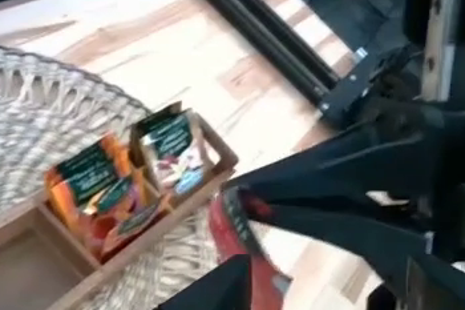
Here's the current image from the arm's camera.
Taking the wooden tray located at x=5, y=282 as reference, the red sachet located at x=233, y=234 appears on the right side in the photo.
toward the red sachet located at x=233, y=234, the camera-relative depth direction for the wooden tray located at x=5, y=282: closer
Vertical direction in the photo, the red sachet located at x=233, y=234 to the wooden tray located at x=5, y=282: down.
